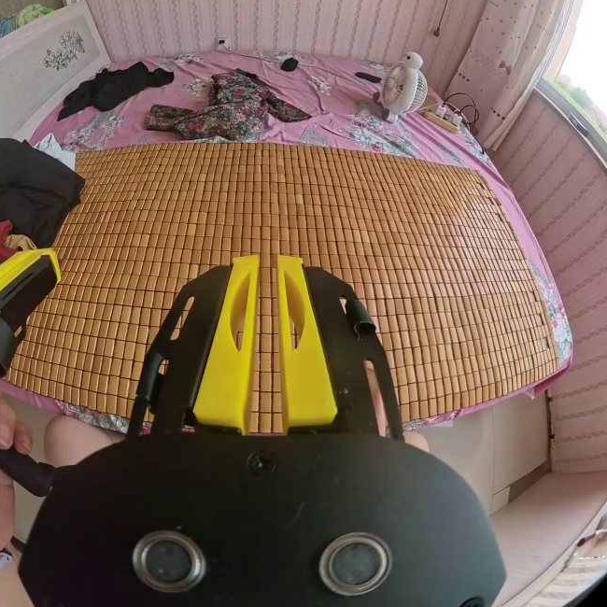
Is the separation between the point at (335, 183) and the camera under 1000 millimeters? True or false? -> true
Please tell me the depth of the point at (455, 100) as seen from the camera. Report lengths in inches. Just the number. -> 56.0
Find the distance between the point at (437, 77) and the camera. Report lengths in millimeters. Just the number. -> 1377
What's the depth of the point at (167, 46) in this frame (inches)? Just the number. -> 37.4
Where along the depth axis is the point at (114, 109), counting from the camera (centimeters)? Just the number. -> 75.4
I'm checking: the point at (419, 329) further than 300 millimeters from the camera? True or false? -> true
